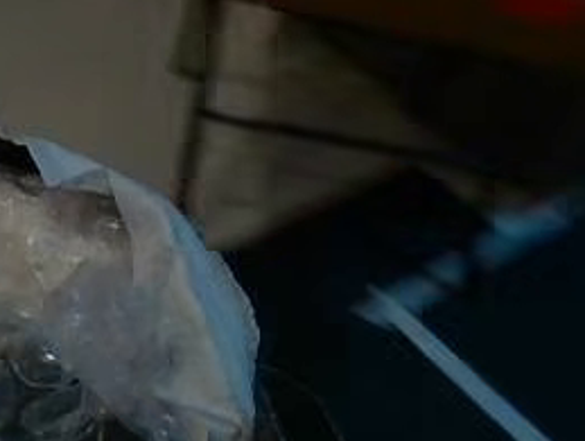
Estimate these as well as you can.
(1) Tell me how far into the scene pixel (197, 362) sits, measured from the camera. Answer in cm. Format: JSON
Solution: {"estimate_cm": 9.3}
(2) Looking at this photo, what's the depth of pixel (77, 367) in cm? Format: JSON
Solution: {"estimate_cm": 9.6}
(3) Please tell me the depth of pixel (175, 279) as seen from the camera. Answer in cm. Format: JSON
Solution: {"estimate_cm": 9.9}
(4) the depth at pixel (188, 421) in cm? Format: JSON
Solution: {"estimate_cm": 9.0}
